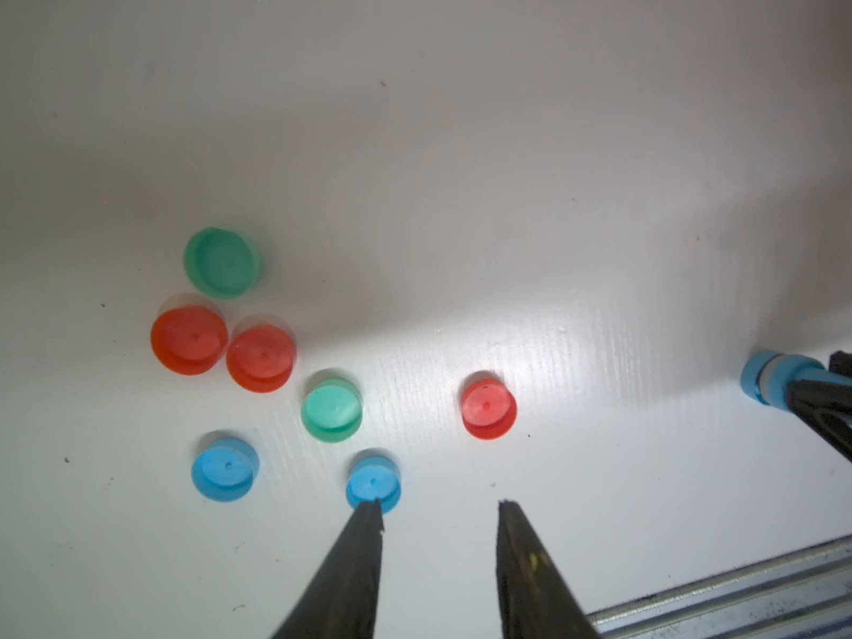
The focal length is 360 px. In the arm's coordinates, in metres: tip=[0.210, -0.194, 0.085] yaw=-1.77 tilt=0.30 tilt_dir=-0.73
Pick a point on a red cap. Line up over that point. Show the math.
Red cap: pixel (190, 331)
Spot straight below the gripper: (415, 398)
Gap right in the image ~ -0.093 m
Gap up in the image ~ 0.034 m
Image right, in the arm's axes = (cos(yaw), sin(yaw)) = (cos(-1.77), sin(-1.77)) = (-0.198, -0.980)
Image up, in the arm's axes = (-sin(yaw), cos(yaw)) = (0.980, -0.198)
Move = gap right * image right + gap up * image up = -0.093 * (-0.198, -0.980) + 0.034 * (0.980, -0.198) = (0.052, 0.084) m
Goal = tip + move = (0.210, -0.194) + (0.052, 0.084) = (0.262, -0.110) m
Length of the move = sqrt(0.052**2 + 0.084**2) = 0.099 m
Already lined up (within 0.02 m)? 0.099 >= 0.02, so no
